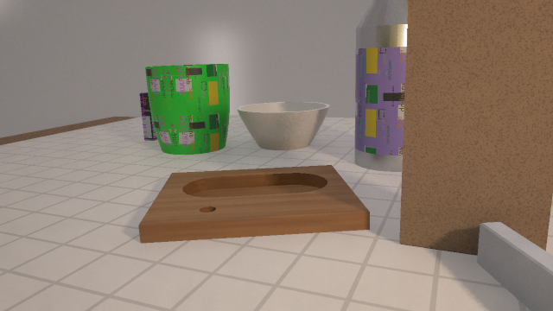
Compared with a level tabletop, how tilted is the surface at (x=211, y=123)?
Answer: 83°.
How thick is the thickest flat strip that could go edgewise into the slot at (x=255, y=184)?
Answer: 5.2 cm.
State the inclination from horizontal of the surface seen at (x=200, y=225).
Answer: 88°.
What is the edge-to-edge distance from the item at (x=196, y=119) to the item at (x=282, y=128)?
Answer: 0.9 cm.
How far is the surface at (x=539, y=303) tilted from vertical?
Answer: 0°.
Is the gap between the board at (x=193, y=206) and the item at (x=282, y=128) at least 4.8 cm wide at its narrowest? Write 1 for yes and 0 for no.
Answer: 1
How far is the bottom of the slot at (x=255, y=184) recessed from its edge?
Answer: 1.0 cm.
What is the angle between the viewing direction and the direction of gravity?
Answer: 77°.
